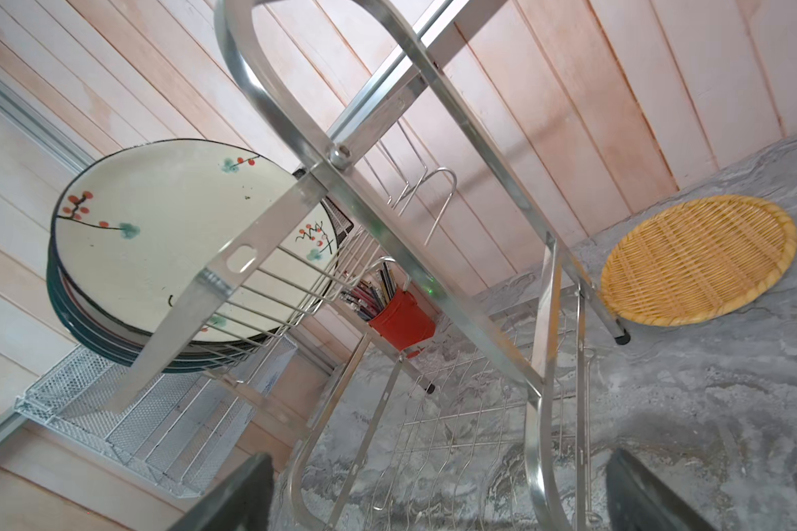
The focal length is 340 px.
Q1. Sweeping sideways from the photo's centre, which direction gets you to the edge without ever passing the cream floral plate near [158, 206], right or left? Answer in JSON.
A1. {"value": "right"}

Q2. Dragging the dish rack near [520, 366] to the left in the image: toward the centre or away from the centre? Answer in JSON.
A2. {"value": "toward the centre"}

Q3. If you stood beside the camera facing the same way as the lens, which side is the dish rack near [520, 366] on, right or left? Answer in JSON.
A3. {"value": "right"}

